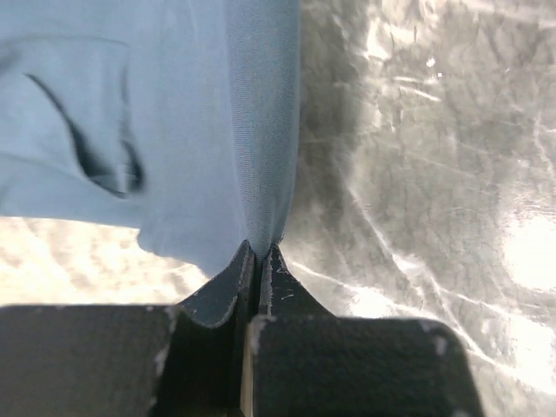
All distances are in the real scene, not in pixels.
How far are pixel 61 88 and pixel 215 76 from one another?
0.17 metres

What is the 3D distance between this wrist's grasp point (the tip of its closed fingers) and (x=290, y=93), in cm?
7.2

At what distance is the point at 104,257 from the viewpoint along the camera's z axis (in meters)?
0.31

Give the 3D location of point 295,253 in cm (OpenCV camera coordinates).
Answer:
(1.3, 3.0, 23.8)

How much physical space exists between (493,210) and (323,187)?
0.328ft

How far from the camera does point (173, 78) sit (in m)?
0.26

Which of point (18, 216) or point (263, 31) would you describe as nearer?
point (263, 31)

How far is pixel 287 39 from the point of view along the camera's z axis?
0.509 ft

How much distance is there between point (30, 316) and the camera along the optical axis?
1.32 inches

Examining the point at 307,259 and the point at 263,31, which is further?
the point at 307,259

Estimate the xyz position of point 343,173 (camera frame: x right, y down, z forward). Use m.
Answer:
(0.044, -0.024, 0.222)

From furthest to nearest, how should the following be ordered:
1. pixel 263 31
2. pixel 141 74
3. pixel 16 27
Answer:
1. pixel 16 27
2. pixel 141 74
3. pixel 263 31

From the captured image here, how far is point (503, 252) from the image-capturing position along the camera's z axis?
19.0 cm

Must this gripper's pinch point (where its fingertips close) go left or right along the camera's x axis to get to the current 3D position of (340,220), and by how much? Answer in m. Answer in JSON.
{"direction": "right", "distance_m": 0.048}

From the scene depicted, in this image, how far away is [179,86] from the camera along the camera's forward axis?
0.26 m

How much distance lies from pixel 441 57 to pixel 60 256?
0.36 m

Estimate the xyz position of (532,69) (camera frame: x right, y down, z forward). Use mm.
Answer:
(136, -75, 180)

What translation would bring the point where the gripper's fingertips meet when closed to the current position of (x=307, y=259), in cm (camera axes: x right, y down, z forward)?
(2.7, 1.6, 8.6)

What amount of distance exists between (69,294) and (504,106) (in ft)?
1.27

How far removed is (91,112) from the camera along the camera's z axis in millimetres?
291

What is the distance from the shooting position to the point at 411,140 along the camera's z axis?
205 mm

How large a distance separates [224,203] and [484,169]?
6.61 inches

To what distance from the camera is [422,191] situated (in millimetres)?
204

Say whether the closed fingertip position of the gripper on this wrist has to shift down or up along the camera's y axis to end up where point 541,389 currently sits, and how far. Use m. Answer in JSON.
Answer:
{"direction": "down", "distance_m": 0.082}

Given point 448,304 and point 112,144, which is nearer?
point 448,304

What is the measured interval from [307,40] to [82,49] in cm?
20.9

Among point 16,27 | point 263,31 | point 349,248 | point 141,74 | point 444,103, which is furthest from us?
point 16,27
